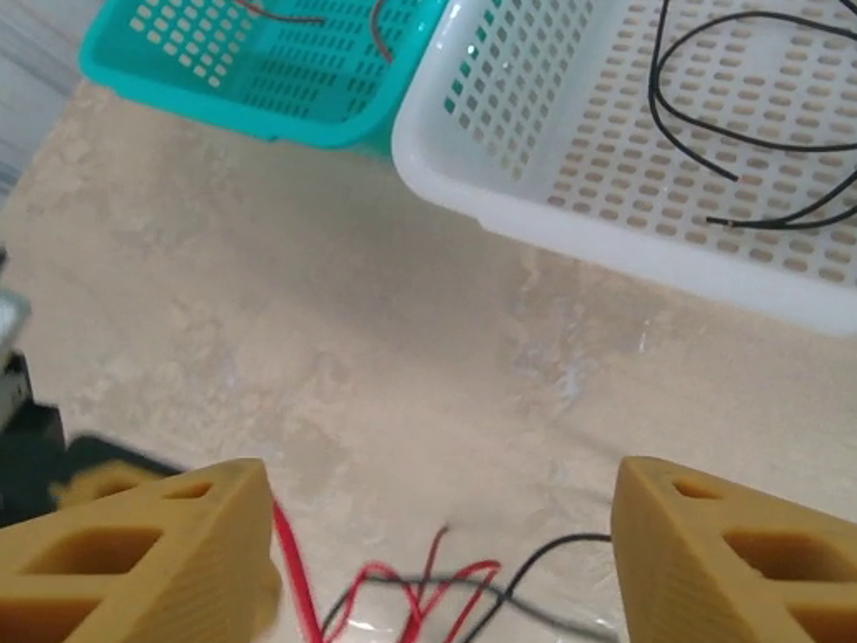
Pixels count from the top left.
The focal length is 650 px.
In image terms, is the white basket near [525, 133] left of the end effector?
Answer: Nope.
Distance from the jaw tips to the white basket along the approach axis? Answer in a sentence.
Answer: Depth-wise, along the approach, the white basket lies in front of the fingers by 293 millimetres.
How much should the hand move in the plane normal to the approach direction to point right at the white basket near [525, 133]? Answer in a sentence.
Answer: In the end effector's frame, pointing the fingers straight at the white basket near [525, 133] calls for a shift of 45 millimetres to the right and 33 millimetres down.
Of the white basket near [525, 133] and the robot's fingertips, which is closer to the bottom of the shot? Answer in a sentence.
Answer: The robot's fingertips are nearer the bottom of the shot than the white basket near [525, 133].
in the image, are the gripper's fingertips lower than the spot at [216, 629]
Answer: Nope.
